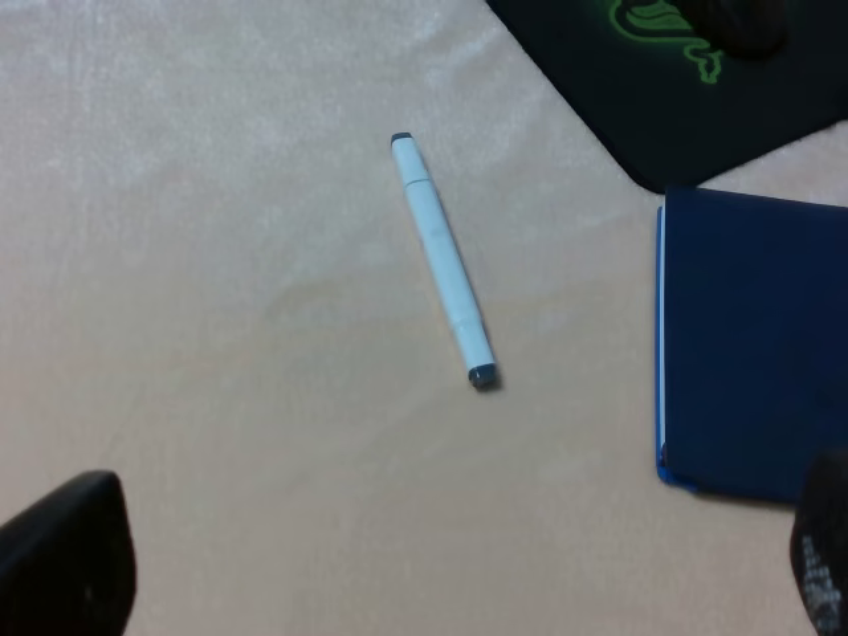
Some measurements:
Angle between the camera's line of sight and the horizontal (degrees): 60 degrees
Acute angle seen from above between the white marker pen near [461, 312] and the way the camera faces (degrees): 19 degrees
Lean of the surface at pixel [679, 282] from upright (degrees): 87 degrees
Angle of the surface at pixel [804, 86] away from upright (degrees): 90 degrees
